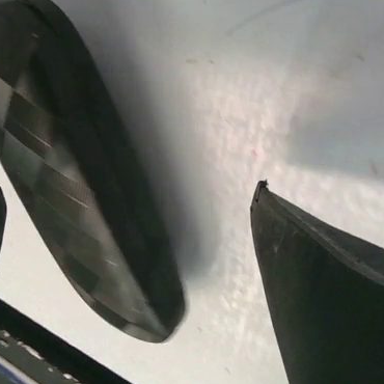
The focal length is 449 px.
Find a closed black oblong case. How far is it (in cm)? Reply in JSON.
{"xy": [66, 163], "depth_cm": 15.4}
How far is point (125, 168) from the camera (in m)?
0.17
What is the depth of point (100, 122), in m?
0.16
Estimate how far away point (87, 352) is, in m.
0.30
